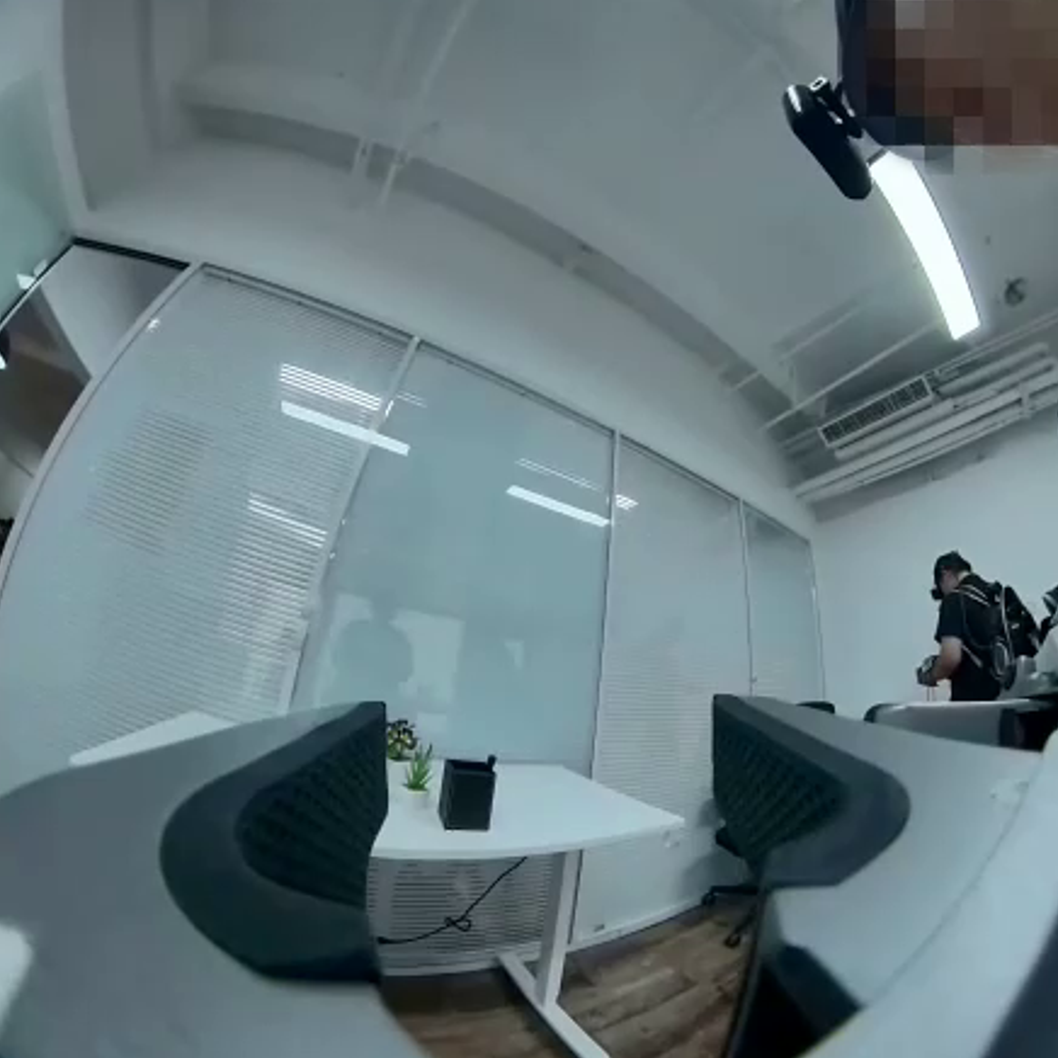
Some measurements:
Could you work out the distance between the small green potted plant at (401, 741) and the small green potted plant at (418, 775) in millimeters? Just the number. 126
